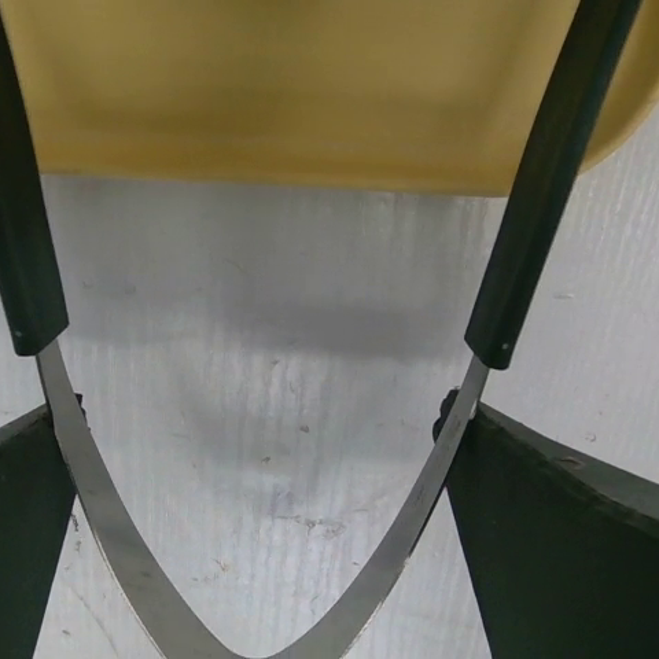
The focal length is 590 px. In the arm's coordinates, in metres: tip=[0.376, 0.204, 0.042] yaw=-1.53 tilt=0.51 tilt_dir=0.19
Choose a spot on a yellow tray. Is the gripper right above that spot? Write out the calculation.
Yellow tray: at (324, 92)
Where the gripper would land: (270, 365)
Error right in the image ≈ 0.013 m
Error up in the image ≈ 0.074 m
Image right, in the arm's axes = (cos(yaw), sin(yaw)) = (cos(-1.53), sin(-1.53)) = (0.041, -0.999)
Image up, in the arm's axes = (-sin(yaw), cos(yaw)) = (0.999, 0.041)
Move = error right × image right + error up × image up = 0.013 × (0.041, -0.999) + 0.074 × (0.999, 0.041) = (0.074, -0.010) m
Goal = tip + move = (0.376, 0.204) + (0.074, -0.010) = (0.450, 0.194) m
Length of the move = √(0.074² + (-0.010)²) = 0.075 m
Lined up (within 0.02 m)? 0.075 ≥ 0.02, so no
